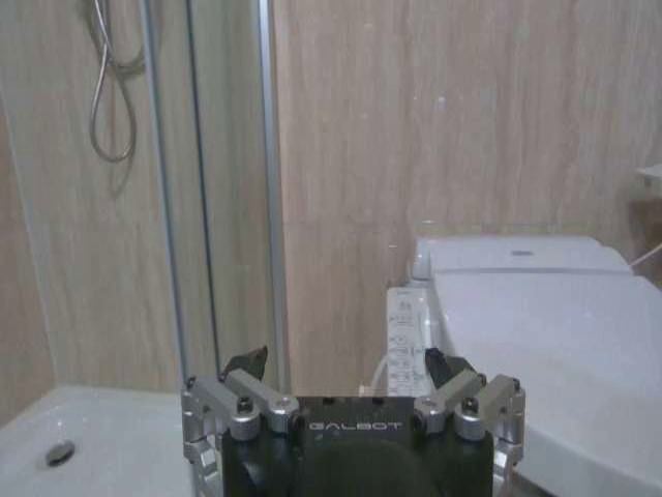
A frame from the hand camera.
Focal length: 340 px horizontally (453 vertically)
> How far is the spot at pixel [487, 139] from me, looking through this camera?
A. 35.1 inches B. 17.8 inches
A
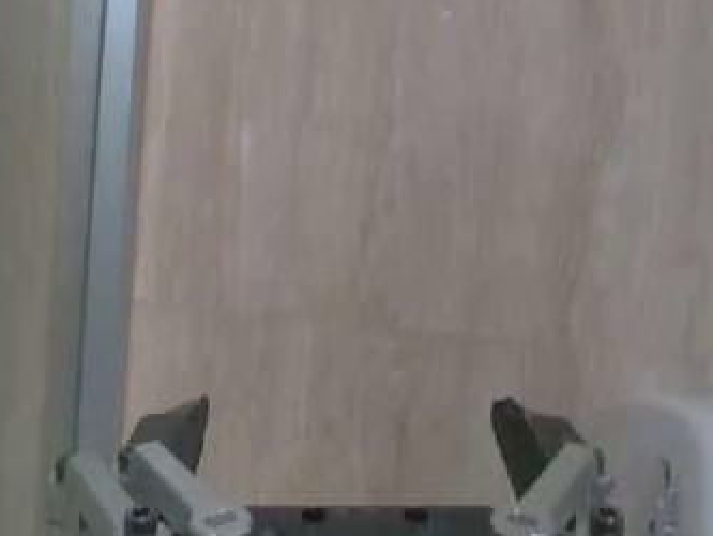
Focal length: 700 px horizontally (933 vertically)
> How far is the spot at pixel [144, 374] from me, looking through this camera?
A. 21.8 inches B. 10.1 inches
A
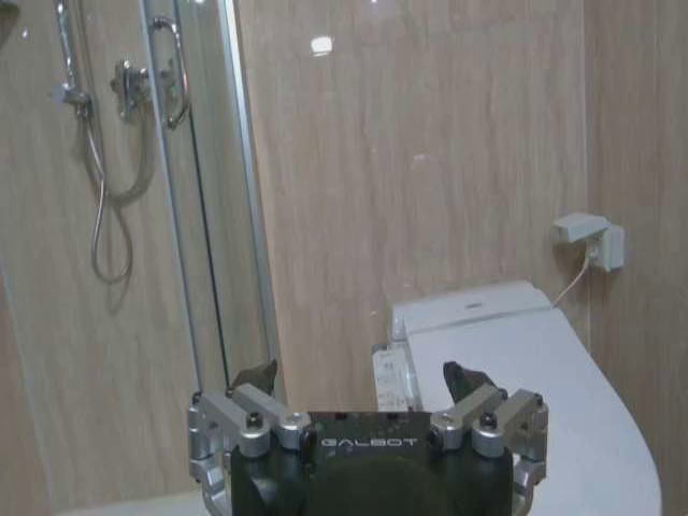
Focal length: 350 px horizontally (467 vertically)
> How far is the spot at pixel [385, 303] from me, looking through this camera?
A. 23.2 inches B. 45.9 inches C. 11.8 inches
B
